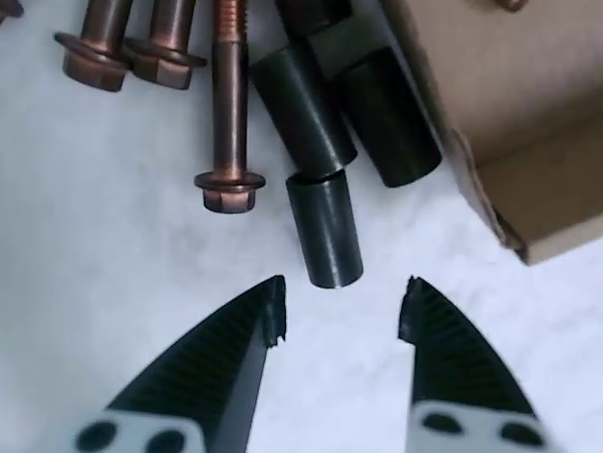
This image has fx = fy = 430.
how far away is pixel (532, 196) from the camera in this shot
Use inches. Round it. Answer: roughly 4 inches
Pixel (187, 238) or pixel (214, 92), which one's closer? Answer: pixel (214, 92)
Checking: how far is the bolt at pixel (228, 102) from my camera right now in inches? Round it. Answer: roughly 5 inches
Need to know the nearer one: pixel (14, 310) or pixel (481, 57). Answer: pixel (481, 57)
Depth to pixel (234, 204), please. Use inches. Round it. Answer: roughly 5 inches
What's the straight distance from the bolt at pixel (228, 102) over to pixel (187, 238) in inches? Round it. Answer: roughly 2 inches
Between pixel (234, 204) and pixel (591, 171), how far is it in inches? Round it. Answer: roughly 4 inches
Less than 10 inches from the camera: is that where pixel (591, 171) is? Yes or no? Answer: yes
